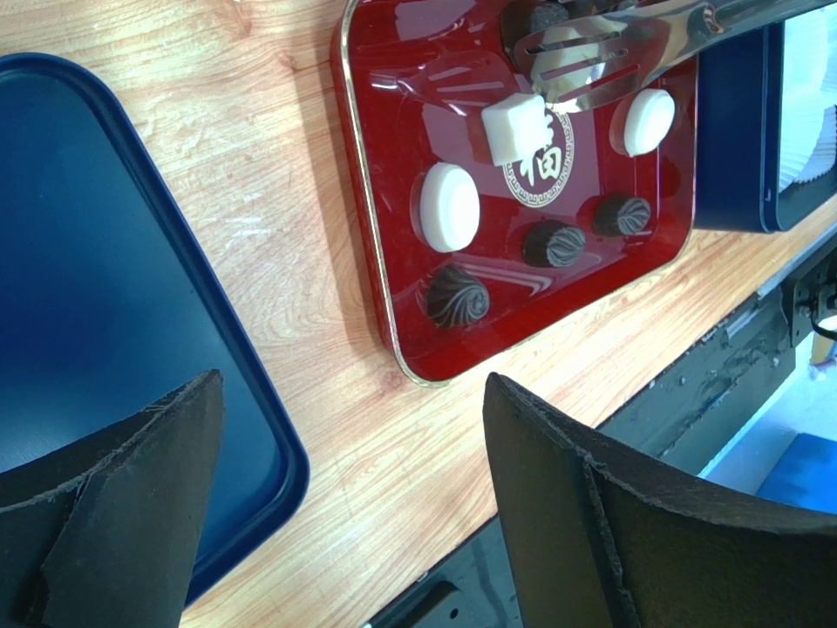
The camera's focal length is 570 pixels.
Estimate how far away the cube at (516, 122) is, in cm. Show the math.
Actual size ≈ 2.9 cm
Endpoints: (509, 96), (527, 158)
Apparent size = √((527 - 509)² + (158 - 96)²) = 65 px
Distance = focal length × actual size / apparent size = 570 × 2.9 / 65 = 25.4 cm
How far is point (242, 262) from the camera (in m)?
0.21
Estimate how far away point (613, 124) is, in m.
0.32
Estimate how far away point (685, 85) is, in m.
0.32
